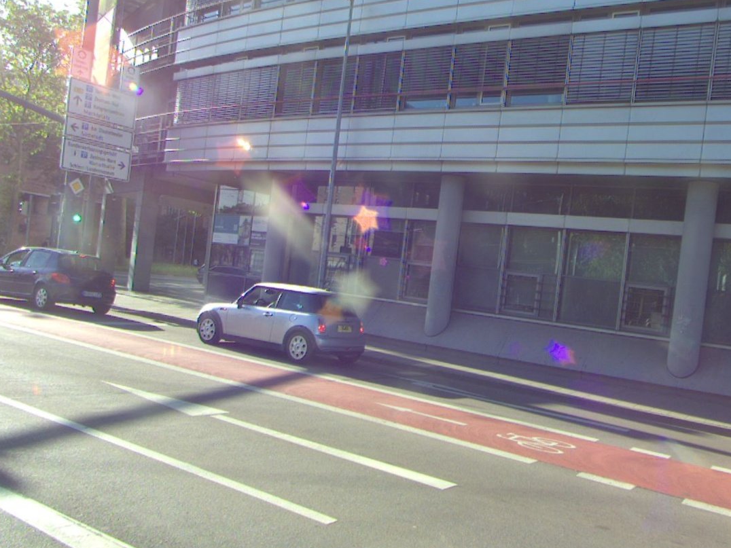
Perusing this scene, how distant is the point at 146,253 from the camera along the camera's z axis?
91.8 ft

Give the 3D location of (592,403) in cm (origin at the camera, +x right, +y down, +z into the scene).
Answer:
(404, 222, 1153)

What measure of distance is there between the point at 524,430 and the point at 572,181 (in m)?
8.19

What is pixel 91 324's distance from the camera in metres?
15.6

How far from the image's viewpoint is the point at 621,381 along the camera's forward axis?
13.7 m

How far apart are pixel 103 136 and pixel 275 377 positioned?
15949mm

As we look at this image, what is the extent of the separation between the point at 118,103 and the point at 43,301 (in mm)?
9158

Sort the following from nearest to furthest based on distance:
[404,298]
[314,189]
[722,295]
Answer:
[722,295] < [404,298] < [314,189]

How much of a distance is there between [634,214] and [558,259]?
6.82 feet

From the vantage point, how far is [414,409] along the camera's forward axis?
9.25 m

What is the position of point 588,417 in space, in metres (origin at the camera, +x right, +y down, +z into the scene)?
(3.63, 2.24, 10.54)

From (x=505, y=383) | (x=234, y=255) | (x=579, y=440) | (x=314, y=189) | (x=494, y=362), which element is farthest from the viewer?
(x=234, y=255)

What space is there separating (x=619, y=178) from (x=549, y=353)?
13.2 feet

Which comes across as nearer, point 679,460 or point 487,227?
point 679,460

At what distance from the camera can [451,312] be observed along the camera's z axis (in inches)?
669

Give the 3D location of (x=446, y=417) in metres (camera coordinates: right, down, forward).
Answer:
(1.10, 1.86, 8.87)

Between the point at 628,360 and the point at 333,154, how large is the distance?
29.4 ft

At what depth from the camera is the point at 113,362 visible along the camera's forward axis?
1021 centimetres

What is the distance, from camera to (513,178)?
15832 millimetres

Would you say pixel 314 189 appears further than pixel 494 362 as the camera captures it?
Yes

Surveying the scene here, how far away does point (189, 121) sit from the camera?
75.5ft

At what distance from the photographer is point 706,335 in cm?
1368

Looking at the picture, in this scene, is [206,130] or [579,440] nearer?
[579,440]
